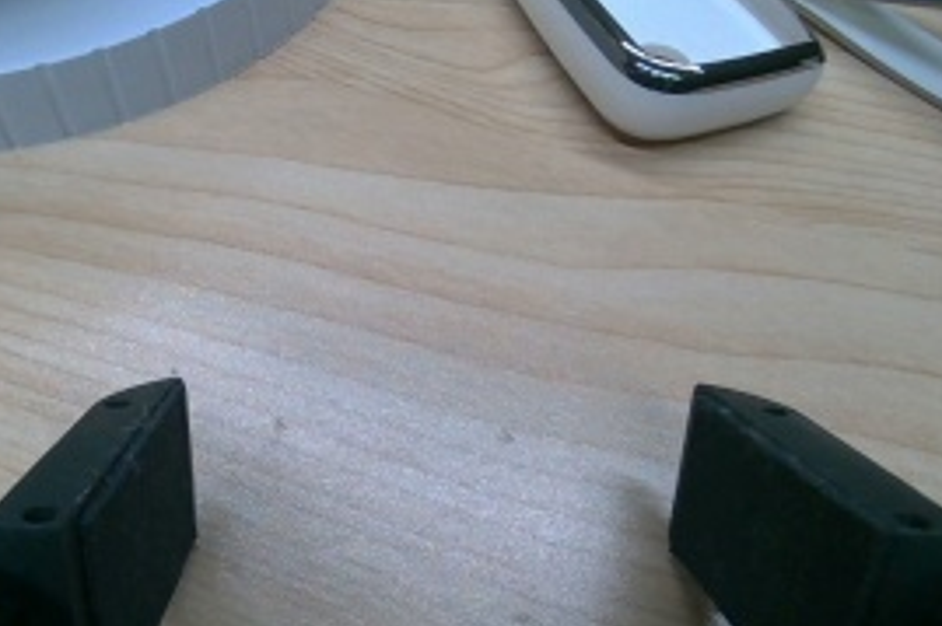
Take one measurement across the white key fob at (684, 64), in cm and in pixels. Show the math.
Real size ≈ 4.4 cm
Endpoints: (562, 64), (821, 64)
Size in the image = 821 - 562 = 259 px
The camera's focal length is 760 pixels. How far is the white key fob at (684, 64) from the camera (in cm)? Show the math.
Depth = focal length * real size / size in the image = 760 * 4.4 / 259 = 12.9 cm
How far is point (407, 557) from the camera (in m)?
0.104
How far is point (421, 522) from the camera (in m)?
0.106
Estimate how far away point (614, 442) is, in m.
0.112
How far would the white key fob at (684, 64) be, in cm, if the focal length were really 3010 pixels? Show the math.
Depth = focal length * real size / size in the image = 3010 * 4.4 / 259 = 51.1 cm
